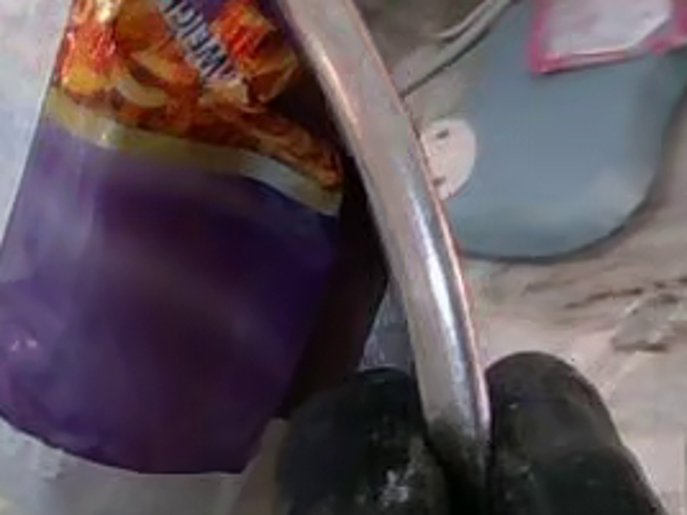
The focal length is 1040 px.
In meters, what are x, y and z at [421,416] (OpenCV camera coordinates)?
(0.007, 0.014, 0.088)

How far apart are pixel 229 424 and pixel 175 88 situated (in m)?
0.04

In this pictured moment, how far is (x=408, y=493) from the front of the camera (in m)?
0.07

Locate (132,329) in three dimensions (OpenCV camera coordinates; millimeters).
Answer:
(-21, 7, 104)

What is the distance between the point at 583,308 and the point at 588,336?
1.59 inches

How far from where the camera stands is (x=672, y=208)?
113.9 cm

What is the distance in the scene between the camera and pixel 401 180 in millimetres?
90

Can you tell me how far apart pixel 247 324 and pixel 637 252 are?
41.56 inches

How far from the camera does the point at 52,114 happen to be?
0.10 metres

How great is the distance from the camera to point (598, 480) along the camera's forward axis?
7.0 centimetres

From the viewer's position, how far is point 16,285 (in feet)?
0.35

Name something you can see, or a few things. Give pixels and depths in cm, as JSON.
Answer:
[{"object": "round shiny metal bowl", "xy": [406, 298], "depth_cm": 9.0}]

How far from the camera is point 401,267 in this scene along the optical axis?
0.295 ft

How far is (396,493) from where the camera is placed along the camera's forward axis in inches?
2.82

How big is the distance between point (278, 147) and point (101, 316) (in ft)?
0.08
